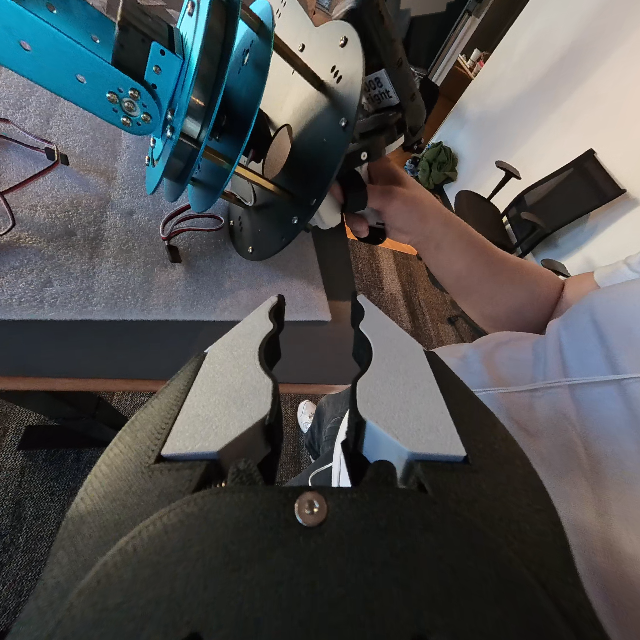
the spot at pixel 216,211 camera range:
246 millimetres.
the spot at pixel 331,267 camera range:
273 millimetres.
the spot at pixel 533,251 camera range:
2016 millimetres.
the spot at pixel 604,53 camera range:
1747 millimetres.
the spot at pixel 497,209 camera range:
2083 millimetres.
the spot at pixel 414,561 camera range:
44 millimetres.
